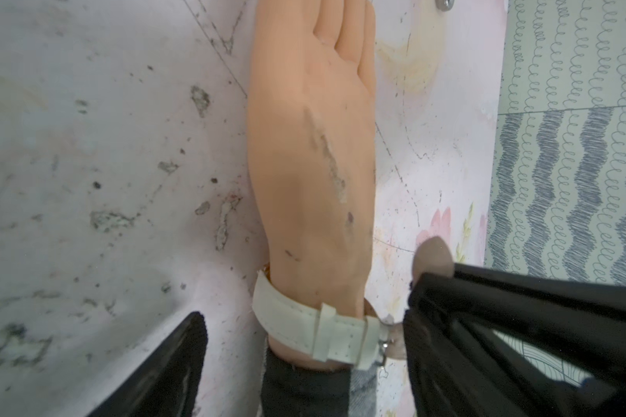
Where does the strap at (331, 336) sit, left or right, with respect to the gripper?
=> Right
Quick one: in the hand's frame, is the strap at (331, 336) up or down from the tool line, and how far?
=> Down by 0.2 in
